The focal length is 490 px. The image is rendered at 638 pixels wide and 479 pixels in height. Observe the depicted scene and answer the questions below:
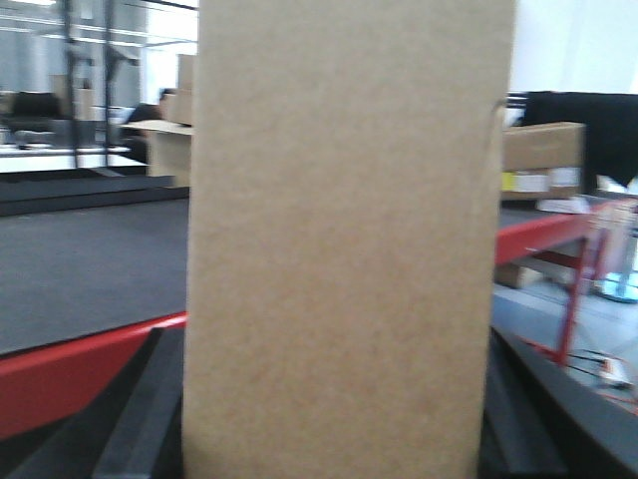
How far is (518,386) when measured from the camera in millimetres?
86

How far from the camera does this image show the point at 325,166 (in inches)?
2.81

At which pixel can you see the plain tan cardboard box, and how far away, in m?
[344, 240], 0.073 m

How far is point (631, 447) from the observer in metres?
0.062

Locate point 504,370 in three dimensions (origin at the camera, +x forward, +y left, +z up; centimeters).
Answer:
(9.0, -3.4, -2.7)

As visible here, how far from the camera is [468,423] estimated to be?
79mm

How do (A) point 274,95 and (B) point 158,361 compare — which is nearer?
(A) point 274,95

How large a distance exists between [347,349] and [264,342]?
0.042 ft

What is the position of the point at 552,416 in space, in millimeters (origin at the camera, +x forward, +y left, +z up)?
(75, -36, -29)

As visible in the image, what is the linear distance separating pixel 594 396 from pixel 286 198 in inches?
2.26

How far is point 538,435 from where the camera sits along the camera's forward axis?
3.00 inches

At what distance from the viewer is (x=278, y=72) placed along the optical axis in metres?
0.071

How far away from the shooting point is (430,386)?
0.254 feet

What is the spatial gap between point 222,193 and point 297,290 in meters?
0.018

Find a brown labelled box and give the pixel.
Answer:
(542, 160)

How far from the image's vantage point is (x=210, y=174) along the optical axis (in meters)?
0.074

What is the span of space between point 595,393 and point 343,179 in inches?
2.09
